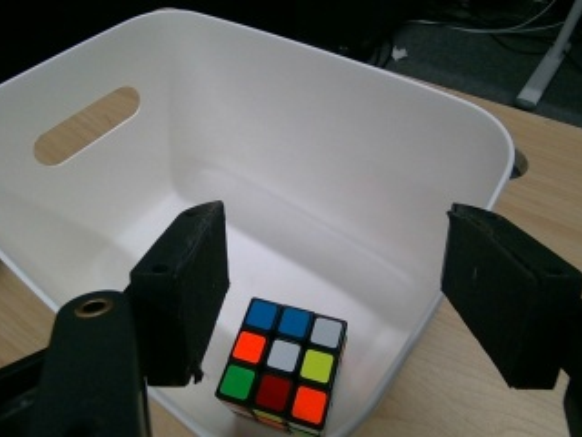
Question: Tell me how far into the scene the cube at <282, 363> sits, measured from the camera.
Answer: Looks like 20.5 centimeters.

Question: Could you work out the distance between the cube at <282, 363> and the tub at <282, 137>?
Answer: About 16.4 centimeters apart.

Question: Taking depth into account, what's the distance between the spot at pixel <184, 257> and the spot at pixel <31, 235>?
Answer: Close to 24.5 centimeters.

